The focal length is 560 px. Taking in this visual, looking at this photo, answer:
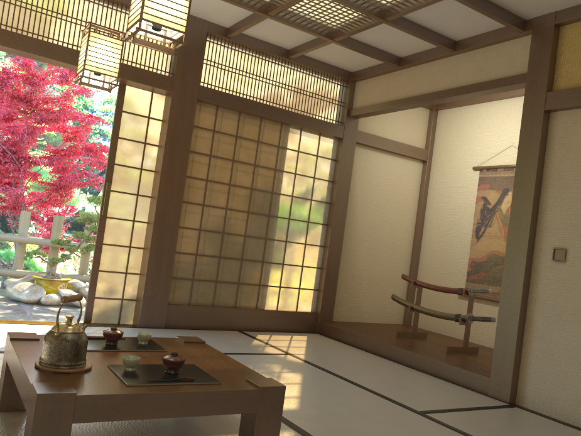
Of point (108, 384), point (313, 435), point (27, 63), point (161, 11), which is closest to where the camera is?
point (108, 384)

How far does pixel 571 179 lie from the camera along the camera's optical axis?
4.04 meters

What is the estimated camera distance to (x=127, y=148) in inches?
207

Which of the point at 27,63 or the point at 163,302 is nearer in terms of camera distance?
the point at 163,302

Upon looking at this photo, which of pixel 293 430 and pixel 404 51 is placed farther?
pixel 404 51

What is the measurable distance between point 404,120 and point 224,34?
2.58 m

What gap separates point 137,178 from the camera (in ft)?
17.4

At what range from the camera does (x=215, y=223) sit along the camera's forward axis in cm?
564

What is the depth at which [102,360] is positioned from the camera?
2.46 m

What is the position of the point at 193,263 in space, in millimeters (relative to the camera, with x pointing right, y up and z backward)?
(-966, -452, -5527)

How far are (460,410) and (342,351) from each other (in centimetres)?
171

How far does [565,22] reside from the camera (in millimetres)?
4210

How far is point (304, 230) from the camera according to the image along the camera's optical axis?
6.22 m

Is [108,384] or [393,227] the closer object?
[108,384]

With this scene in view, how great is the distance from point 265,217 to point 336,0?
239 centimetres

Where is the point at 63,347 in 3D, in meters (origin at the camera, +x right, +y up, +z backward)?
(-0.90, -0.51, -2.21)

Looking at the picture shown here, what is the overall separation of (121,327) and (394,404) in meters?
2.62

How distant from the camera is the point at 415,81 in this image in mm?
5571

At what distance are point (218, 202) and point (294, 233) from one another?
975 millimetres

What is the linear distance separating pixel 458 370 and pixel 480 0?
2913mm

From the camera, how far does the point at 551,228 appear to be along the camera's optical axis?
162 inches

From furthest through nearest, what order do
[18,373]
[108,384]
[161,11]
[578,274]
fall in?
1. [578,274]
2. [161,11]
3. [18,373]
4. [108,384]

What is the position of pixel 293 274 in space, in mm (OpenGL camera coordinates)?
(35, -622, -6160)
